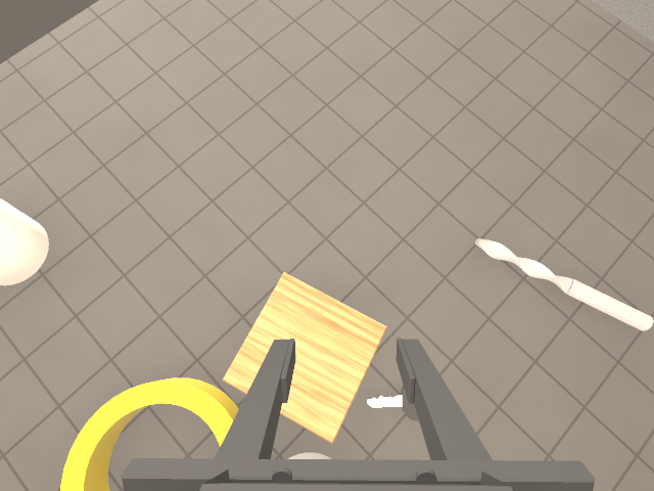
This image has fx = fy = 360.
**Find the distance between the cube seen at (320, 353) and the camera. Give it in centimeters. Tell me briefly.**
In camera coordinates, the cube seen at (320, 353) has a depth of 18cm.

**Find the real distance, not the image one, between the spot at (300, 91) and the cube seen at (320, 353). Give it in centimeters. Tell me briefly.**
Measured in 3D, the distance from the spot at (300, 91) to the cube seen at (320, 353) is 21cm.

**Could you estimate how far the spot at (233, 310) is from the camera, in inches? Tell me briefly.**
The camera sees the spot at (233, 310) at a depth of 10in.

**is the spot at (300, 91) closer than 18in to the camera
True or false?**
true

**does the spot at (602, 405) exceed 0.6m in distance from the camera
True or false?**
false

